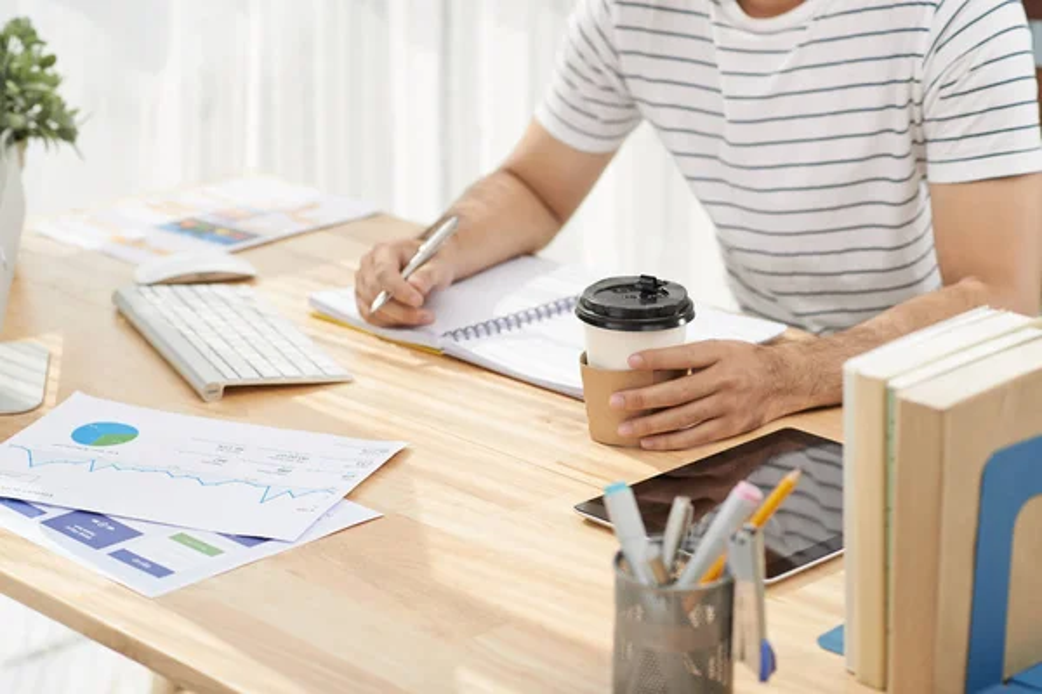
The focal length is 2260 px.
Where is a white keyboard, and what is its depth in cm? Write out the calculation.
Pixel: (224, 337)
Edges: (113, 299), (349, 379)
Size in pixels = √((349 − 113)² + (379 − 299)²) = 249 px
Real size ≈ 19.0 cm
Distance from the camera = focal length × real size ÷ size in pixels = 2260 × 19.0 ÷ 249 = 172.4 cm
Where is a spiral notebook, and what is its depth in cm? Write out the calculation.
Pixel: (523, 321)
Edges: (311, 304), (784, 328)
Size in pixels = √((784 − 311)² + (328 − 304)²) = 474 px
Real size ≈ 36.5 cm
Distance from the camera = focal length × real size ÷ size in pixels = 2260 × 36.5 ÷ 474 = 174.0 cm
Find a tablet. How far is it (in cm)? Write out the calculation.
Pixel: (759, 467)
Edges: (579, 505), (839, 498)
Size in pixels = √((839 − 579)² + (505 − 498)²) = 260 px
Real size ≈ 16.9 cm
Distance from the camera = focal length × real size ÷ size in pixels = 2260 × 16.9 ÷ 260 = 146.9 cm
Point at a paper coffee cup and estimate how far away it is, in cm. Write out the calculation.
Pixel: (624, 337)
Edges: (594, 439), (648, 276)
Size in pixels = √((648 − 594)² + (439 − 276)²) = 172 px
Real size ≈ 11.6 cm
Distance from the camera = focal length × real size ÷ size in pixels = 2260 × 11.6 ÷ 172 = 152.4 cm
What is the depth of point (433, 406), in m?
1.62
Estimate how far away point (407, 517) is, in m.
1.45
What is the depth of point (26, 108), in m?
1.89
